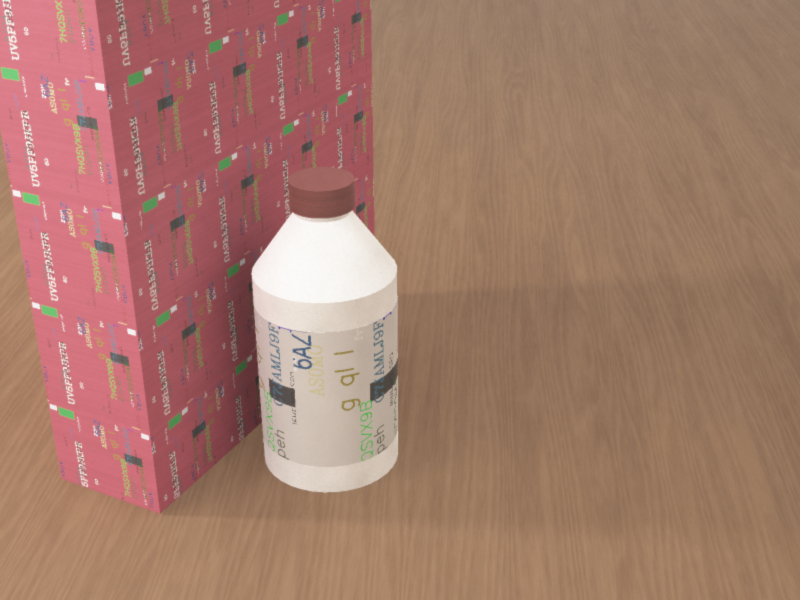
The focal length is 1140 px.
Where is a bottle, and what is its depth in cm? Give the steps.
Position in the image: (327, 341)
Opposite edges: (321, 167), (329, 491)
Apparent size = sqrt((329 - 321)**2 + (491 - 167)**2) = 324 px
Actual size ~ 15.6 cm
Distance from the camera = focal length * actual size / apparent size = 1140 * 15.6 / 324 = 54.9 cm
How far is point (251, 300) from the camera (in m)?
0.567
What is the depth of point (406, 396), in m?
0.625
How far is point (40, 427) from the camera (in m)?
0.600
